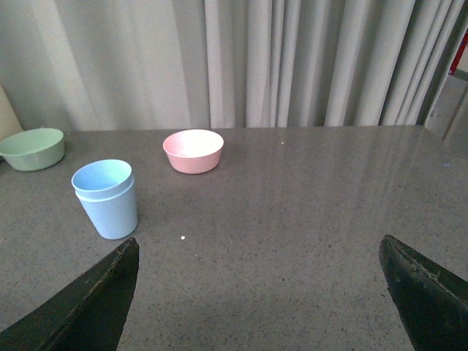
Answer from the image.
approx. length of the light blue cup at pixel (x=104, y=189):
11 centimeters
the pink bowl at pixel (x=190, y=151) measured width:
11 centimeters
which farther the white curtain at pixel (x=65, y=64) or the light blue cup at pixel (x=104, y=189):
The white curtain
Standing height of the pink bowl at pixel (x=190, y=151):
5 centimeters
